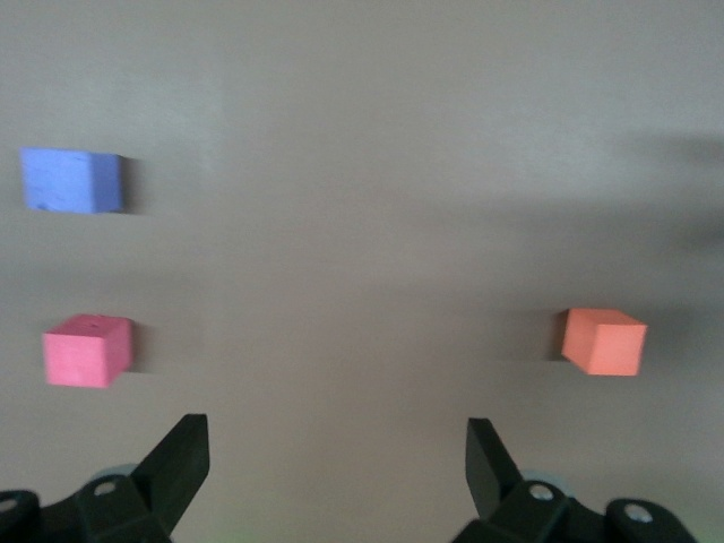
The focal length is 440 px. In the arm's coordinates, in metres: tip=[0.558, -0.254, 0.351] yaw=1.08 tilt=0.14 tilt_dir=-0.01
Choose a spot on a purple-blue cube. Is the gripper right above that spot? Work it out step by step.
Purple-blue cube: pixel (66, 181)
Spot straight below the gripper: (336, 265)
Gap right in the picture ≈ -0.257 m
Gap up in the picture ≈ 0.102 m
Picture right, in the arm's axes = (cos(yaw), sin(yaw)) = (cos(1.08), sin(1.08)) = (0.471, 0.882)
Picture up, in the arm's axes = (-sin(yaw), cos(yaw)) = (-0.882, 0.471)
Move = gap right * picture right + gap up * picture up = -0.257 * (0.471, 0.882) + 0.102 * (-0.882, 0.471) = (-0.211, -0.179) m
Goal = tip + move = (0.558, -0.254) + (-0.211, -0.179) = (0.347, -0.433) m
Distance to move = sqrt((-0.211)^2 + (-0.179)^2) = 0.277 m
Lined up (within 0.02 m)? 0.277 >= 0.02, so no
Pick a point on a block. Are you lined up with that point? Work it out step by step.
Block: pixel (88, 350)
Spot straight below the gripper: (336, 265)
Gap right in the picture ≈ -0.267 m
Gap up in the picture ≈ -0.073 m
Picture right, in the arm's axes = (cos(yaw), sin(yaw)) = (cos(1.08), sin(1.08)) = (0.471, 0.882)
Picture up, in the arm's axes = (-sin(yaw), cos(yaw)) = (-0.882, 0.471)
Move = gap right * picture right + gap up * picture up = -0.267 * (0.471, 0.882) + (-0.073) * (-0.882, 0.471) = (-0.061, -0.270) m
Goal = tip + move = (0.558, -0.254) + (-0.061, -0.270) = (0.497, -0.524) m
Distance to move = sqrt((-0.061)^2 + (-0.270)^2) = 0.277 m
Lined up (within 0.02 m)? 0.277 >= 0.02, so no
